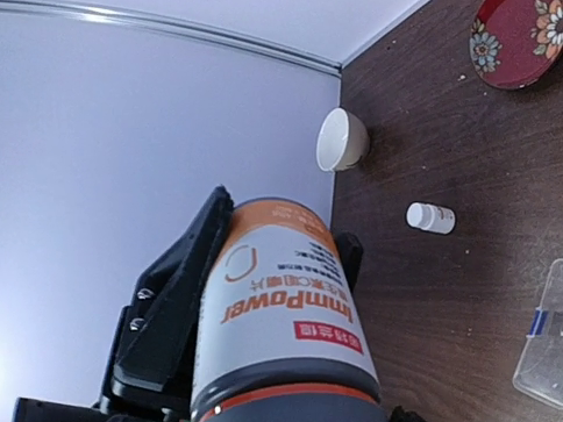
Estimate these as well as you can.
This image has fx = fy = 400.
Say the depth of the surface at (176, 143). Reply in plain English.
The surface at (176, 143) sits 75.4 cm from the camera.
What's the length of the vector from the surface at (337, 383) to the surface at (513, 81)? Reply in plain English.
The surface at (337, 383) and the surface at (513, 81) sit about 43.3 cm from each other.
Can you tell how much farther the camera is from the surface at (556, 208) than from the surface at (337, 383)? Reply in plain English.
The depth gap between the surface at (337, 383) and the farther surface at (556, 208) is 25.4 cm.
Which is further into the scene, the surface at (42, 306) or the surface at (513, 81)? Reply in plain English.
Ranking the surface at (42, 306) and the surface at (513, 81) by depth, the farther comes out as the surface at (42, 306).
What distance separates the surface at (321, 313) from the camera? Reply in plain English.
As far as I can tell, the surface at (321, 313) is 9.4 cm from the camera.
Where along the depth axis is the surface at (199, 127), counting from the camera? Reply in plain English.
The estimated depth of the surface at (199, 127) from the camera is 77.4 cm.
